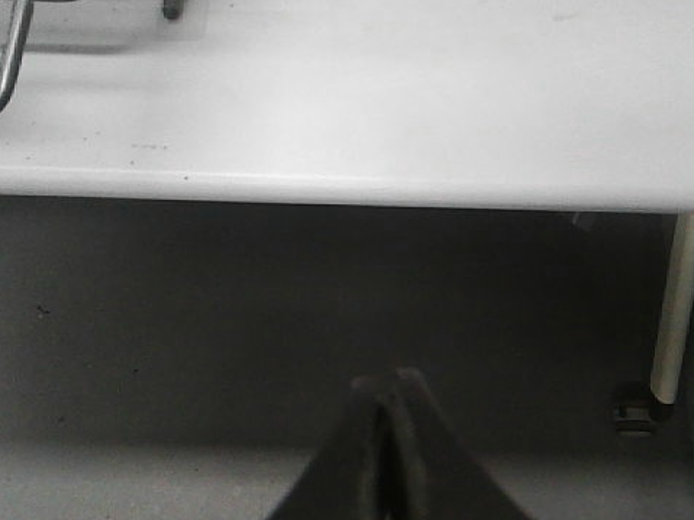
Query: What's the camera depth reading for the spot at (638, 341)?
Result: 1.142 meters.
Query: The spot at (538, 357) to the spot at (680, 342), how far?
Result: 0.238 meters.
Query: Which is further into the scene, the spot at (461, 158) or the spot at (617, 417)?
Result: The spot at (617, 417).
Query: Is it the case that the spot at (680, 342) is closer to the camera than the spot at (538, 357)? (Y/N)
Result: Y.
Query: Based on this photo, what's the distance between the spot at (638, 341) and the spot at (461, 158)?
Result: 0.864 meters.
